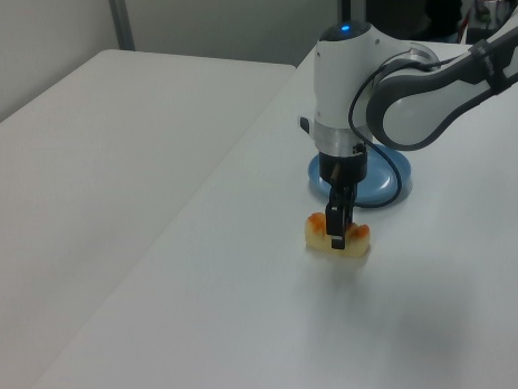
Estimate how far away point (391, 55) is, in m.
0.913
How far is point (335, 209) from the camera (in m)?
1.013
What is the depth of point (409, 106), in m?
0.834
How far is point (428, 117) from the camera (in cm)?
83.9
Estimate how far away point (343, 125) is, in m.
0.955
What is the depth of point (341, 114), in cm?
94.7
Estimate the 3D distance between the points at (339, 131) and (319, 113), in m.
0.039
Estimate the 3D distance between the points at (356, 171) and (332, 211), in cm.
7.0
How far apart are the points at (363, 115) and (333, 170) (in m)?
0.098
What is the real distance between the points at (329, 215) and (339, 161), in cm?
8.2
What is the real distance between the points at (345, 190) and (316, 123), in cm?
11.6
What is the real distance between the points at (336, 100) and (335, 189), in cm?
15.2
